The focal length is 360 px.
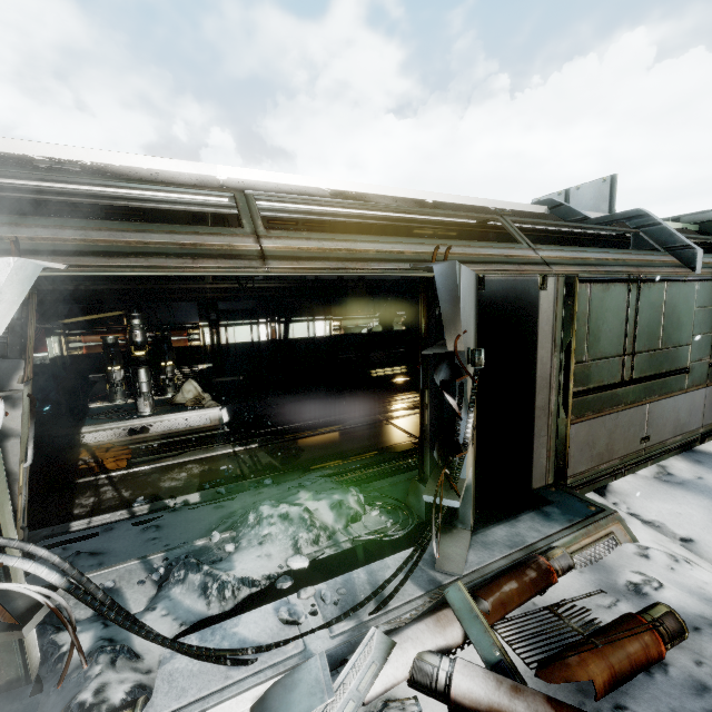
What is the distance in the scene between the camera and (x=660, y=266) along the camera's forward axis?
5742 millimetres

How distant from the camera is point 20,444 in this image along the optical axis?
239cm

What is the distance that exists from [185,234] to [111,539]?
4.09 metres

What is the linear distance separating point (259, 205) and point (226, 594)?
12.8 ft

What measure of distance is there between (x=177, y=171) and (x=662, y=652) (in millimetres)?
6871

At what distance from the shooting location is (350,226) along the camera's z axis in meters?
8.12

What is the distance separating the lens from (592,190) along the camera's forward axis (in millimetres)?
14102

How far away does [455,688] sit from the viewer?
2.33 meters

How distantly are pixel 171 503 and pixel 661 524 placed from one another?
6.53 m

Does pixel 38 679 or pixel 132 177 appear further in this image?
pixel 132 177

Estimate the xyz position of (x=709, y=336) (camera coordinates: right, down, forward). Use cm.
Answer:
(582, -32, 586)

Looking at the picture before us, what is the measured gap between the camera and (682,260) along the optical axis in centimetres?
616

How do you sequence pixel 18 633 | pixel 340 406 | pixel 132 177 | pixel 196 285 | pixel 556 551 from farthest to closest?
pixel 340 406, pixel 196 285, pixel 132 177, pixel 556 551, pixel 18 633

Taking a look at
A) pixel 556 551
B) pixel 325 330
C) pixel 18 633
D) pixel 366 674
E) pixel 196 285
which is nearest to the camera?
pixel 18 633

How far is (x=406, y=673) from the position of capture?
2.47m

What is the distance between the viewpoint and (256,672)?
7.95 feet

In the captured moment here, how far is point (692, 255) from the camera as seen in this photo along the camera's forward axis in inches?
238

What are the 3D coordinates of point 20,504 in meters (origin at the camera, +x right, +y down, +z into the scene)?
(-2.33, 1.03, 2.47)

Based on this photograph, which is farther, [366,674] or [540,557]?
[540,557]

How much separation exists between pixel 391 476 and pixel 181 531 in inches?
125

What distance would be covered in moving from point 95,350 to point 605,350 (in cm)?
1102

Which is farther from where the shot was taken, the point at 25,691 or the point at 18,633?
the point at 25,691

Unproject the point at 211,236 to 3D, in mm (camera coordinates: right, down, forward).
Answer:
(-1220, -1012, 3014)
